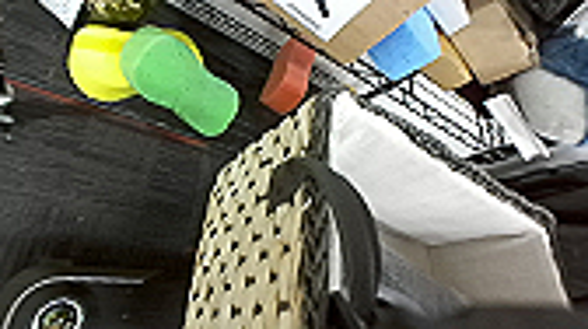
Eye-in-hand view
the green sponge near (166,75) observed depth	52.2cm
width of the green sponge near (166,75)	9.8cm
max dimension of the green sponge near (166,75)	22.8cm
